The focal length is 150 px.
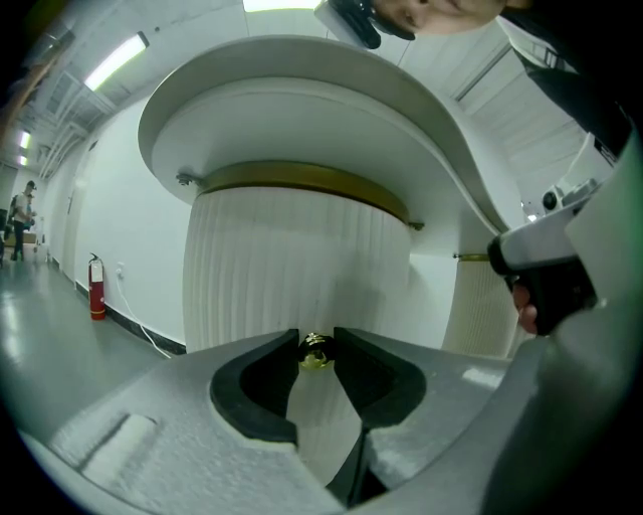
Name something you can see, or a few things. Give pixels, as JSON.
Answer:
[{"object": "red fire extinguisher", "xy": [96, 287]}, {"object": "gold band", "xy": [300, 182]}]

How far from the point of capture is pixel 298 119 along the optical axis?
88mm

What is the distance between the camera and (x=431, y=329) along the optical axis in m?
0.603

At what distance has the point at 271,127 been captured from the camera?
9.6cm

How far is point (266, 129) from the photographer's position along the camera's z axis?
0.099 metres

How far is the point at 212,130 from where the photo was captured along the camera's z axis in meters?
0.092

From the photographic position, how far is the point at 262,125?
0.094m

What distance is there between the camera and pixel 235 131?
9.8 cm

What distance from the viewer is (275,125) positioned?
0.310ft
